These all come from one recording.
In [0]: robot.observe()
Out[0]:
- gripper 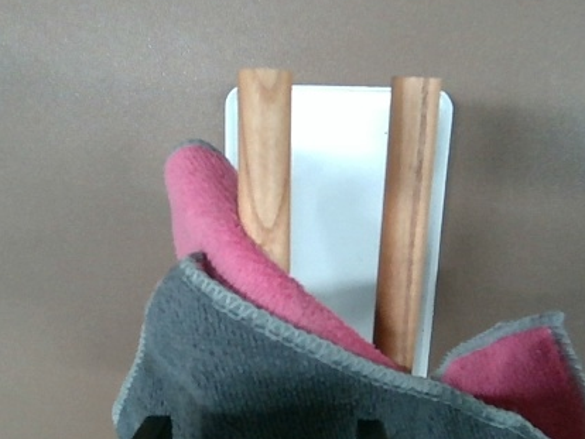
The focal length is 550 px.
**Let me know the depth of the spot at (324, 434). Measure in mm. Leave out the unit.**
150

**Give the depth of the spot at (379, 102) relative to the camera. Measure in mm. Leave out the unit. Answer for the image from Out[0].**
257

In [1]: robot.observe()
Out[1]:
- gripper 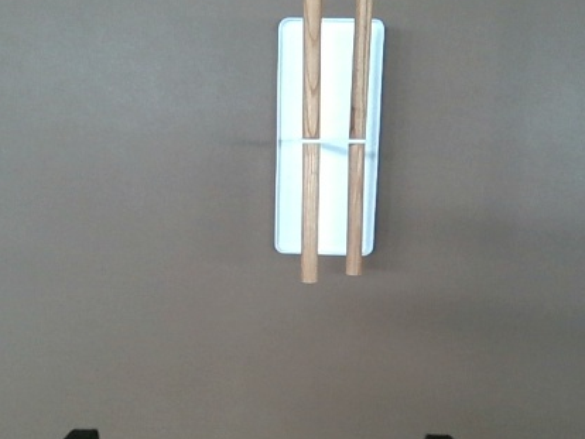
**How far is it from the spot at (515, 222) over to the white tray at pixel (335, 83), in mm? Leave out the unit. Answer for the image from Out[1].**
241

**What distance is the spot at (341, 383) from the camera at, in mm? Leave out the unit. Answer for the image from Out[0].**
148

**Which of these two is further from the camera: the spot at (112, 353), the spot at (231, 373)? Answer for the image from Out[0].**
spot at (112, 353)

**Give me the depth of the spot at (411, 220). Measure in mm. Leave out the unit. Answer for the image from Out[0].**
172

